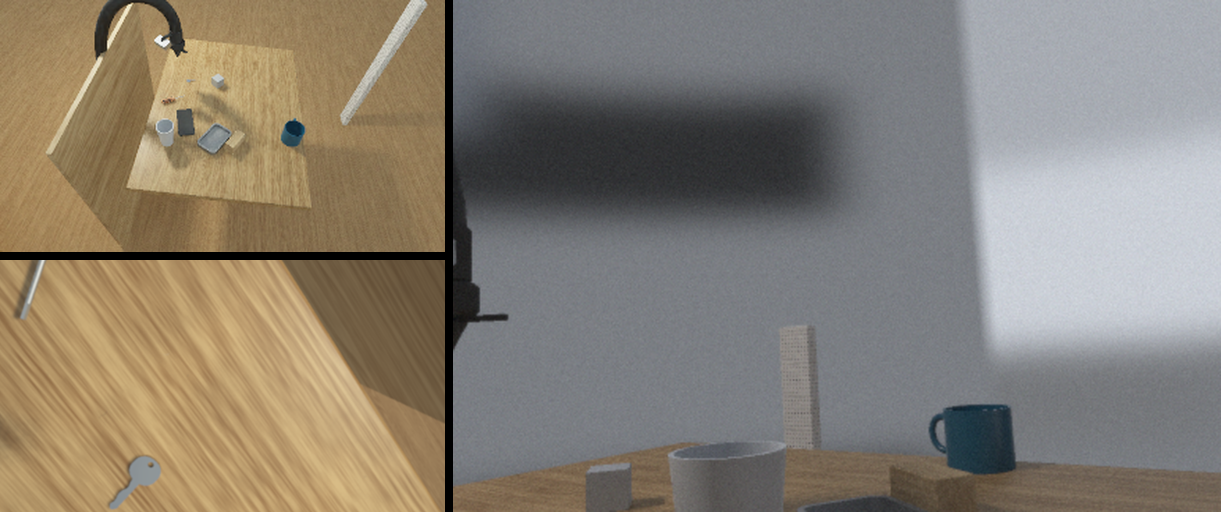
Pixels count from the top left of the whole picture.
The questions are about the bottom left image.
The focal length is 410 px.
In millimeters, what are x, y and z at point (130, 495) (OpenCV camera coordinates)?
(-63, 75, 274)

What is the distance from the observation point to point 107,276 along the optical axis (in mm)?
248

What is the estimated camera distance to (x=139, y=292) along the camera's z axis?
9.88 inches

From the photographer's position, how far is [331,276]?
852 millimetres

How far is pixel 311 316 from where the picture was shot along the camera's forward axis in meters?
0.260

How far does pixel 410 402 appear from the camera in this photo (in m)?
0.897

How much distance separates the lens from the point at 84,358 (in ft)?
0.840

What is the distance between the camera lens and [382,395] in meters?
1.236

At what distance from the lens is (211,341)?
0.849ft

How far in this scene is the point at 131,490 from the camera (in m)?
0.271

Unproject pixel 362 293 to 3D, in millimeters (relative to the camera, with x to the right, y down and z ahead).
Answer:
(243, -160, 761)
